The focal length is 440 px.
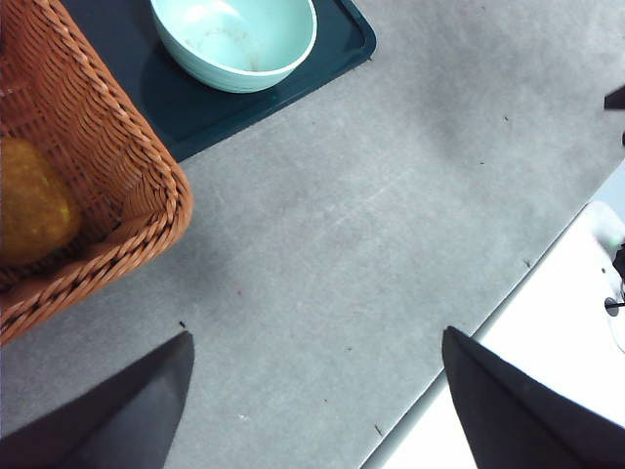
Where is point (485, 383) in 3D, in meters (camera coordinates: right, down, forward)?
(0.035, 0.031, 0.094)

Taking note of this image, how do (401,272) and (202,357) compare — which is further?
(401,272)

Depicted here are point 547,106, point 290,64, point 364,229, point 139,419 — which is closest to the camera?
point 139,419

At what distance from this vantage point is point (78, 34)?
26.0cm

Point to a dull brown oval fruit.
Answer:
(29, 209)

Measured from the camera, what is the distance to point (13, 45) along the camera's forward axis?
28.1 cm

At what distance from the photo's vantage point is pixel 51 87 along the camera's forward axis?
27.9cm

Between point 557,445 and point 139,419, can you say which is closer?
point 557,445

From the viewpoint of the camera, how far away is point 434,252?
0.39m

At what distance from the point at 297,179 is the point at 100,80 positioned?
0.16 m

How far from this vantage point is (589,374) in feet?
1.36

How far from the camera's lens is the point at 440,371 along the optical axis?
357 mm

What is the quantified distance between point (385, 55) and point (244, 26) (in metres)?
0.14

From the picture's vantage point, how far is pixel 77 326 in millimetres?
271

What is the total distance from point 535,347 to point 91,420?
402 millimetres

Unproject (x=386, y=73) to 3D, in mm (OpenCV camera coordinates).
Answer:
(64, -157, 433)

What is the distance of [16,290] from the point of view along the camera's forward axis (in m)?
0.24

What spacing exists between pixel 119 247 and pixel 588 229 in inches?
18.03

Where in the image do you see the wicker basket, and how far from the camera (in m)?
(118, 176), 0.276 m
